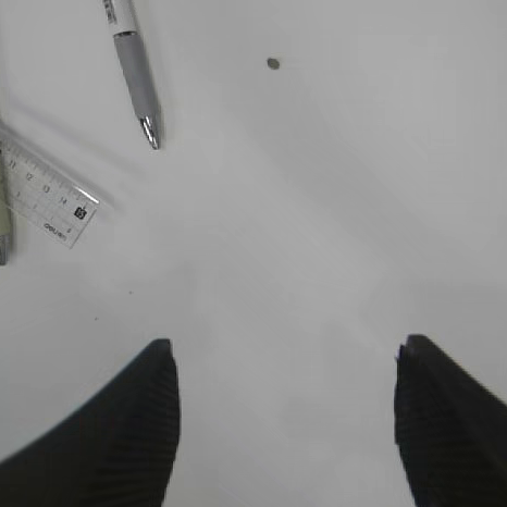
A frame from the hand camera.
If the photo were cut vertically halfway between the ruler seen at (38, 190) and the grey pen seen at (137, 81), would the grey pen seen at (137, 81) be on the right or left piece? Right.
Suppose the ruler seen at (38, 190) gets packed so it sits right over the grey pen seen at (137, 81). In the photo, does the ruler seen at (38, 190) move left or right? Right.
